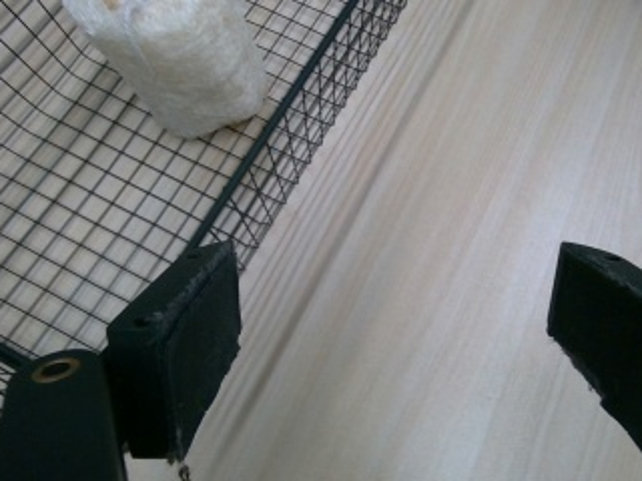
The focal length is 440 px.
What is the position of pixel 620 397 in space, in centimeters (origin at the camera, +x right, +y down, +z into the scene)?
(5.4, 2.8, 7.3)

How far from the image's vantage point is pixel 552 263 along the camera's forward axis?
0.218 meters

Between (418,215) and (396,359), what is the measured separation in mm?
75

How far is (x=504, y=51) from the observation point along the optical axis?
0.253 metres

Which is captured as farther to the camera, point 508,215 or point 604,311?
point 508,215

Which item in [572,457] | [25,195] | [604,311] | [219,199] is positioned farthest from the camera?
[25,195]

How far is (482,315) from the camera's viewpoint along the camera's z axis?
0.211 meters

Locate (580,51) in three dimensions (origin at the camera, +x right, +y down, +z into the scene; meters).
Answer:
(0.159, -0.116, 0.252)

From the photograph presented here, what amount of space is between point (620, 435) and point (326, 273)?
0.161m

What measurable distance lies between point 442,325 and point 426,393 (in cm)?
3.3

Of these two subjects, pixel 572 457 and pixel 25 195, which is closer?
pixel 572 457

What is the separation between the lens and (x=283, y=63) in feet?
0.826

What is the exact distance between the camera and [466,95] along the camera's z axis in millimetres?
246

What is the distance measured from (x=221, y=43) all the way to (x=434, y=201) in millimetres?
127

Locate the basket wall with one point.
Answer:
(275,151)

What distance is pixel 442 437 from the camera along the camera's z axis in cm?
19.7

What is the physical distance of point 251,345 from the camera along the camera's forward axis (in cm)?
21.1

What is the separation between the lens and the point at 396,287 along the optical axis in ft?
0.711
